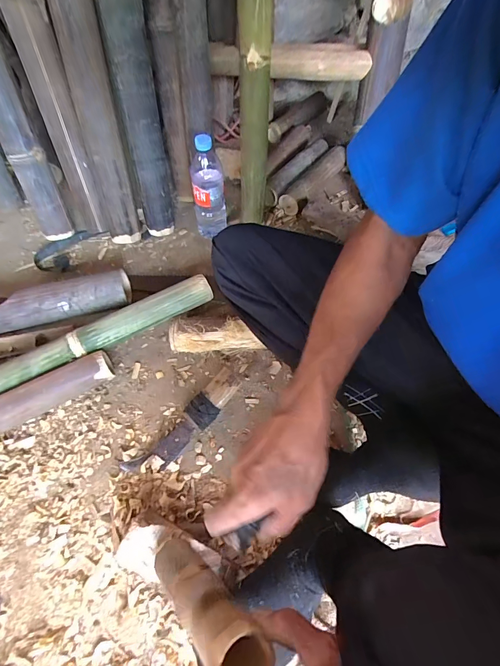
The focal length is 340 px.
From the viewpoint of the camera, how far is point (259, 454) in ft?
1.040

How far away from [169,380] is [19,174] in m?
0.540

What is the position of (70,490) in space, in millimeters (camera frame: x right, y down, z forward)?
(-286, 251, 535)

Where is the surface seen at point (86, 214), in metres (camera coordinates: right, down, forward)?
(-0.381, -0.276, 0.782)

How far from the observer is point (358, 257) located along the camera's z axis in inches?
13.96

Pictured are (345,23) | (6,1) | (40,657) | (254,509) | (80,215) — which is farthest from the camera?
(345,23)

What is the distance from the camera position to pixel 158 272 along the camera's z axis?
77.0 centimetres

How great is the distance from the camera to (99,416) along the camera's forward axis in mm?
597

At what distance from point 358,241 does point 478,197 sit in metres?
0.123

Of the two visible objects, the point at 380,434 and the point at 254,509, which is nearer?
the point at 254,509

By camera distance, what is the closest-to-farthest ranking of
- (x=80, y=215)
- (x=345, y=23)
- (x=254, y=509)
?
(x=254, y=509) < (x=80, y=215) < (x=345, y=23)

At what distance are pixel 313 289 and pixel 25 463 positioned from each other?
0.542 metres

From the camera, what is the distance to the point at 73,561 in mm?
486

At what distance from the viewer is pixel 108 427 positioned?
1.921ft

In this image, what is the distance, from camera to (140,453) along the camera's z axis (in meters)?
0.565

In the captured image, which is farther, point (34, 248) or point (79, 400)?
point (34, 248)

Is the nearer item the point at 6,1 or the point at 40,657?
the point at 40,657

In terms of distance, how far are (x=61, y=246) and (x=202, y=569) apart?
0.742m

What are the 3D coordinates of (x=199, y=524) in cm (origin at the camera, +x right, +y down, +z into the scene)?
(-7.6, 29.1, 51.0)

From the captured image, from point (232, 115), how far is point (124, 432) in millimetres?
947

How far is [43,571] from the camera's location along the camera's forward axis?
0.481m

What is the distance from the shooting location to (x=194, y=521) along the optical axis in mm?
510

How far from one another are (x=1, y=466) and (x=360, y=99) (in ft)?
3.562
